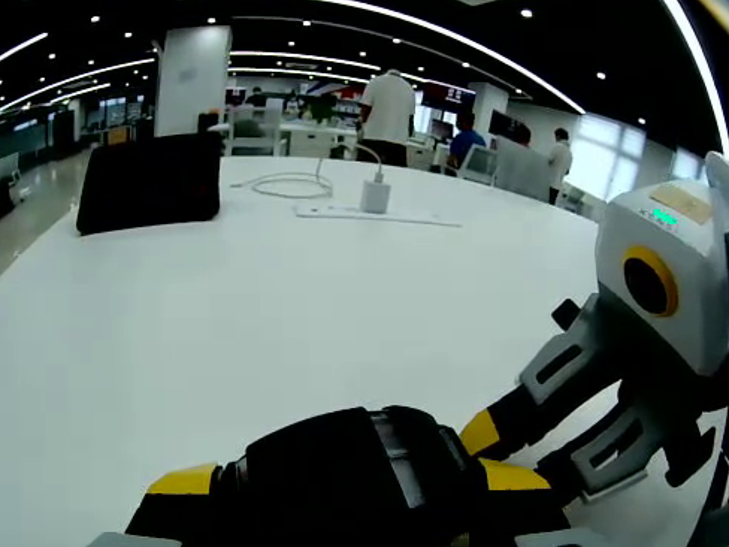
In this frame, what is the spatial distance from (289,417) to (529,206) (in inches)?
45.38

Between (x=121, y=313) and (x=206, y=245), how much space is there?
0.466 ft

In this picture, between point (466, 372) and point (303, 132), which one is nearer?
point (466, 372)

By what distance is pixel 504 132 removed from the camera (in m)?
3.472

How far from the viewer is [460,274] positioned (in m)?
0.378

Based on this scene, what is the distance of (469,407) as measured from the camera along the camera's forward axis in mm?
193

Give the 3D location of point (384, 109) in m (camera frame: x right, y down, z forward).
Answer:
(0.186, -1.551, 2.718)

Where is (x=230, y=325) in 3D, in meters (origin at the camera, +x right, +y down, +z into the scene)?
(-0.103, 0.038, 0.227)

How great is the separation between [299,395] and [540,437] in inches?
5.60

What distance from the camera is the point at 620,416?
0.314ft

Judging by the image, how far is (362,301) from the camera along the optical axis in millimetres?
286

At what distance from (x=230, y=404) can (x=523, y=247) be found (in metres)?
0.555

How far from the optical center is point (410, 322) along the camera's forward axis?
26.9cm

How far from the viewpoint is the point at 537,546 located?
4.4cm

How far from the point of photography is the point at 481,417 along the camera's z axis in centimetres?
14.4

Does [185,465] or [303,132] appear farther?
[303,132]

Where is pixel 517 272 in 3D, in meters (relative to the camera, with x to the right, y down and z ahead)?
(0.222, -0.006, 0.426)

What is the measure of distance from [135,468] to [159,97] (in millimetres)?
5949

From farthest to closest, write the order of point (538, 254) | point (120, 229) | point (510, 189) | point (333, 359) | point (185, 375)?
point (510, 189) → point (538, 254) → point (120, 229) → point (333, 359) → point (185, 375)

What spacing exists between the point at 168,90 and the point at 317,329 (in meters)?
5.890

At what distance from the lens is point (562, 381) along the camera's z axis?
0.416 ft

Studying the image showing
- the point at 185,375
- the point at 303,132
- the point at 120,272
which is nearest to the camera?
the point at 185,375

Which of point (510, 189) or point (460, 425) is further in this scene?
point (510, 189)
